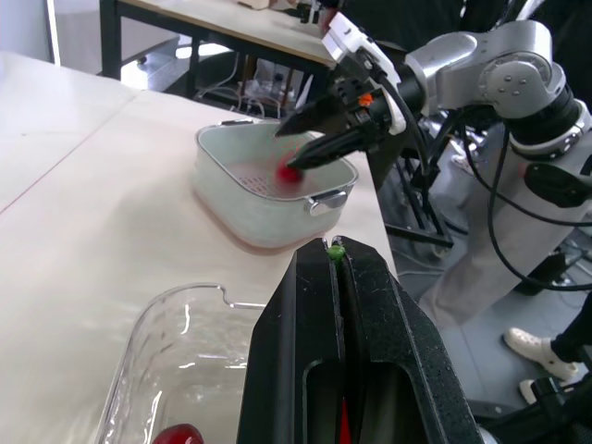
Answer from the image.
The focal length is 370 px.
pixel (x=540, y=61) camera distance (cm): 28.5
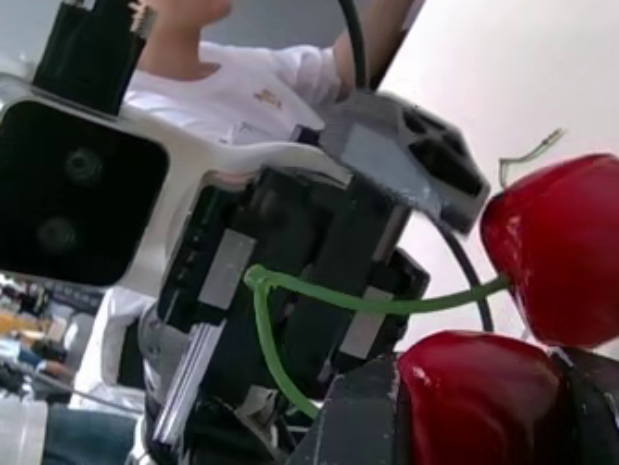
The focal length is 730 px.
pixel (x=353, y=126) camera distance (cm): 16.6
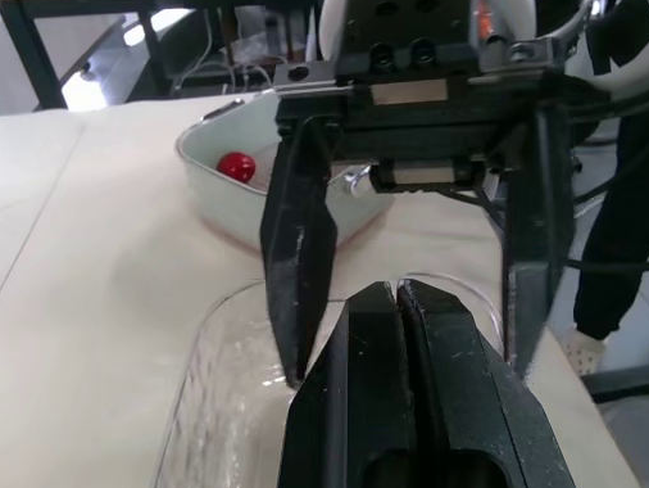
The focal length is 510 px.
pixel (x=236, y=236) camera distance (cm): 39.2
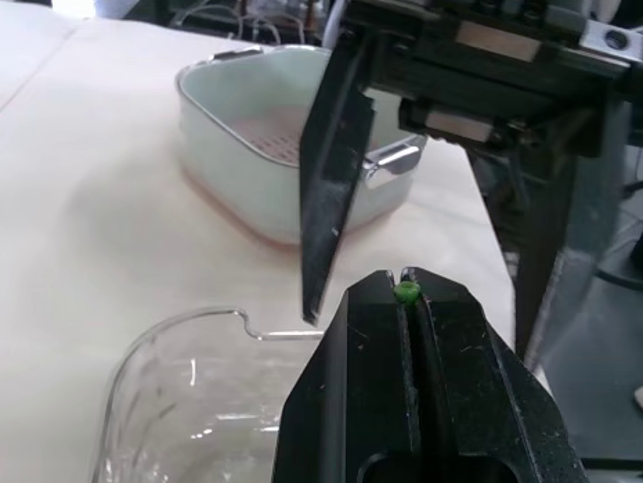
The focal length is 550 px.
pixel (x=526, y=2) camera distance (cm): 12.4
